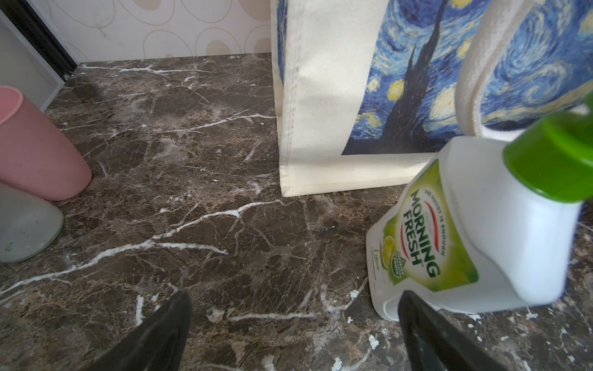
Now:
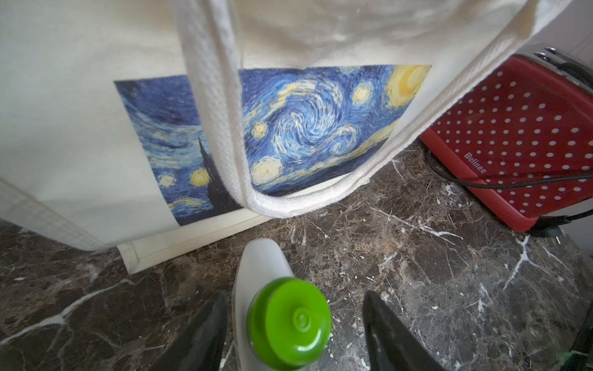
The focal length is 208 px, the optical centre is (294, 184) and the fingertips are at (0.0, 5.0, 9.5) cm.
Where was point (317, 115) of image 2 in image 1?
[528, 42]
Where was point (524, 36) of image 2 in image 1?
out of view
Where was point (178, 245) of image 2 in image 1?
[320, 184]
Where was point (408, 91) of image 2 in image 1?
out of view
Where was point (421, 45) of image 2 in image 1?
out of view
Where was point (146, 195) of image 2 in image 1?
[353, 96]
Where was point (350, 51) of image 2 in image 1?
out of view
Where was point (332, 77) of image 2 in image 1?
out of view
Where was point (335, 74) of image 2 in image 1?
out of view
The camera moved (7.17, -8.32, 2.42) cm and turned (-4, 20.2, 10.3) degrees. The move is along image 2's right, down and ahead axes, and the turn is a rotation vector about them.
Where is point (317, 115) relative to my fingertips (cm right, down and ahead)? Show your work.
Match in image 1: (528, 42)
Lens distortion: small
Corrected for the turn = (528, 42) rotated by (4, -20.2, -10.3) degrees = (390, 31)
Disparity in y = 31 - 115 = -84 px
Pixels from centre = 31 - 184 = -153 px
Depth = (focal length × move down - pixels from centre × move ahead) / disparity = (208 × (-8.32) - (-153) × 2.42) / (-84) = (-1730.56 - (-370.26)) / (-84) = -1360.3 / (-84) = 16.2 cm
Right of the camera ≈ 1.8 cm
Down from the camera ≈ -5.0 cm
From the fingertips = (right, down, depth) - fingertips = (1.8, -5.0, 16.2) - (0.0, 5.0, 9.5) = (1.8, -10.0, 6.7) cm
Would closing now pinch that exact spot? no
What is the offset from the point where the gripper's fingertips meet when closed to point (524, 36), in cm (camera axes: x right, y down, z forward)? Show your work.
Match in image 1: out of view, so can't triangulate
Estimated depth ≈ 12.1 cm
Right of the camera ≈ 13.5 cm
Down from the camera ≈ -8.1 cm
From the fingertips = (right, down, depth) - fingertips = (13.5, -8.1, 12.1) - (0.0, 5.0, 9.5) = (13.5, -13.1, 2.6) cm
Would closing now pinch that exact spot? no
